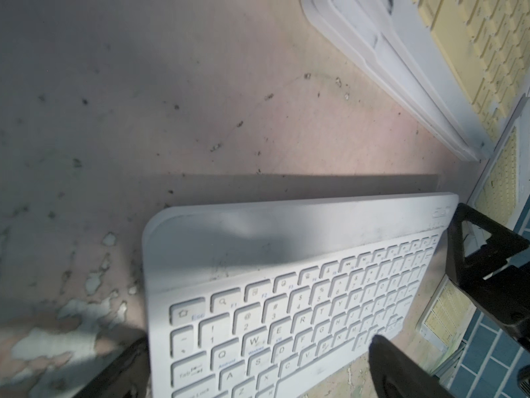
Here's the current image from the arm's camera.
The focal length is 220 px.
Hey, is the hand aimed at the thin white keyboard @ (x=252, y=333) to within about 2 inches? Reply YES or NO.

YES

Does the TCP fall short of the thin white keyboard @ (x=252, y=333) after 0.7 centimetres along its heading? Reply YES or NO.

YES

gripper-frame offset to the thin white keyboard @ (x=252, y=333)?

left: 0.2 inches, down: 0.8 inches and forward: 0.7 inches

